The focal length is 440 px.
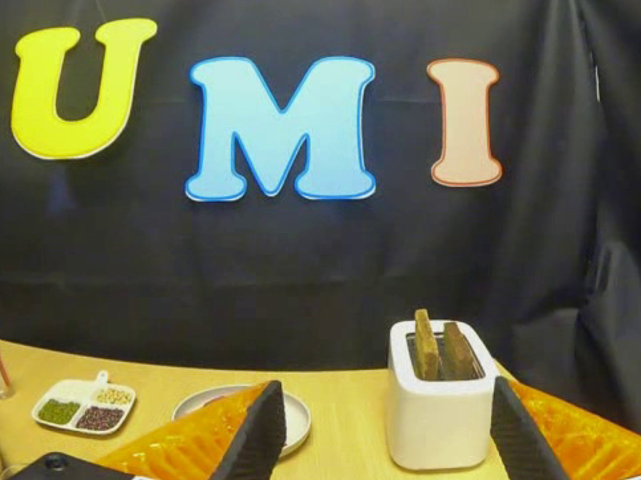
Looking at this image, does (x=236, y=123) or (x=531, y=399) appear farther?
(x=236, y=123)

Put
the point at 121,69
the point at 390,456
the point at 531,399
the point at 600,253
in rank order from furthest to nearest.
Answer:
the point at 600,253
the point at 121,69
the point at 390,456
the point at 531,399

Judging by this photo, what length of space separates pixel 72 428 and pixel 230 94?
2.458ft

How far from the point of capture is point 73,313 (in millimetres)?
815

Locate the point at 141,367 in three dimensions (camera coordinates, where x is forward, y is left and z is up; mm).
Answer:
(753, 359, -287)

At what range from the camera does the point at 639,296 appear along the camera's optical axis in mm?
710

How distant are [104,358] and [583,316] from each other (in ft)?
3.604

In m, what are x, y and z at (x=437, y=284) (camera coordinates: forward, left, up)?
(0.913, -0.255, -0.114)

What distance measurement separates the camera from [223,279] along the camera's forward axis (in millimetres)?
852

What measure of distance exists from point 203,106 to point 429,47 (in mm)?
520

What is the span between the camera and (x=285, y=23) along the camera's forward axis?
0.803 meters

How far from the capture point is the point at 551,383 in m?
0.847

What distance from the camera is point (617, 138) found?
2.533 feet

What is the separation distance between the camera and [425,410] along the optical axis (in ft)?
1.404

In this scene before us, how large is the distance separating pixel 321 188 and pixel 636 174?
2.255 feet

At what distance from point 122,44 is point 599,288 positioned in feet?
3.970

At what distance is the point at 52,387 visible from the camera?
24.05 inches

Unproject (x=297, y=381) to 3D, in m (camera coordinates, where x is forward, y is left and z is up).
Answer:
(0.730, 0.047, -0.288)

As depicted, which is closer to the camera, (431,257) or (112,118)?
(112,118)

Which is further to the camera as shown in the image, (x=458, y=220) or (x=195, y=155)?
(x=458, y=220)

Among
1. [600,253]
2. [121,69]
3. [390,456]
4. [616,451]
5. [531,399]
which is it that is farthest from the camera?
[600,253]

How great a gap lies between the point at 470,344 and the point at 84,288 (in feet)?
2.508

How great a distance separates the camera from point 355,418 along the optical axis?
0.603 metres
